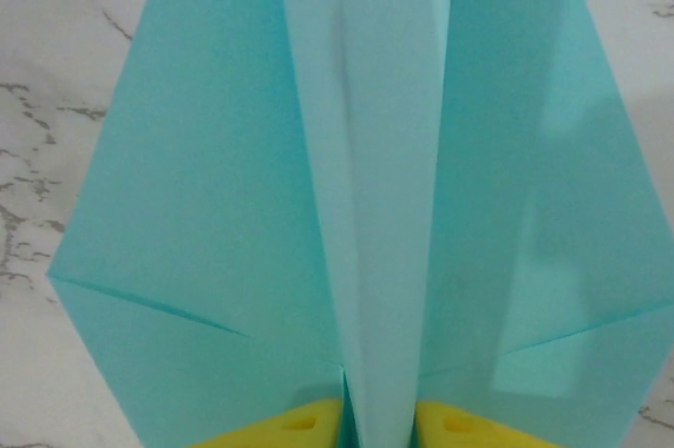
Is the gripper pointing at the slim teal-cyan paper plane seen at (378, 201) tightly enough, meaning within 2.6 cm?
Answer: nope
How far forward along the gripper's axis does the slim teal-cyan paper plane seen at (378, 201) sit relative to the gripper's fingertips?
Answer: Around 1.1 cm to go.
